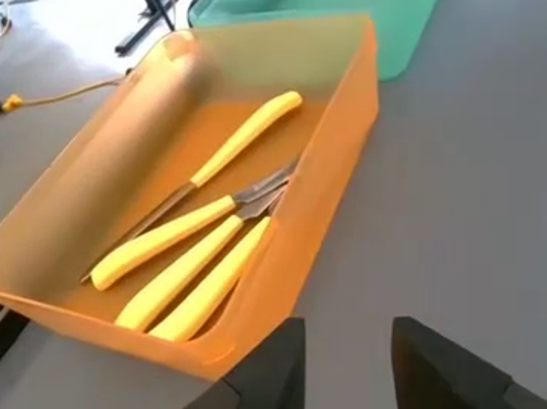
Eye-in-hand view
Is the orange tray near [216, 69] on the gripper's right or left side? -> left
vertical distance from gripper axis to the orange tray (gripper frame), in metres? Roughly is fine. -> 0.06 meters up
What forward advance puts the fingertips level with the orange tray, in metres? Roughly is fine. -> about 0.35 meters
